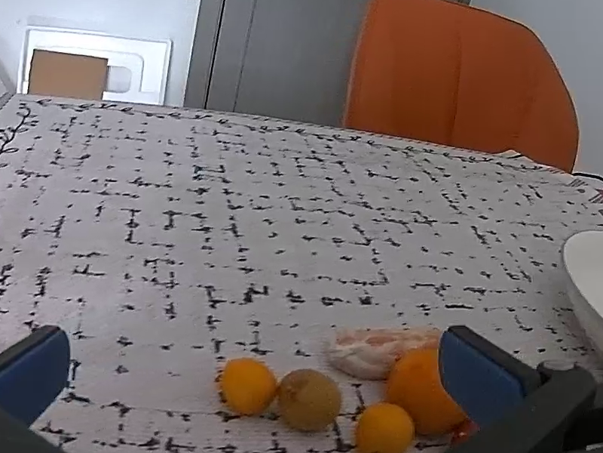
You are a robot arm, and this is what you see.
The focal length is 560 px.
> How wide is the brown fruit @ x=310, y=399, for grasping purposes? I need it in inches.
1
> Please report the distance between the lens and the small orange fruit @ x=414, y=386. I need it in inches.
9
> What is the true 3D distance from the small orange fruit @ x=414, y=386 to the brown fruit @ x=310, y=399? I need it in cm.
5
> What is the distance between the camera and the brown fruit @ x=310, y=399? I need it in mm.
219
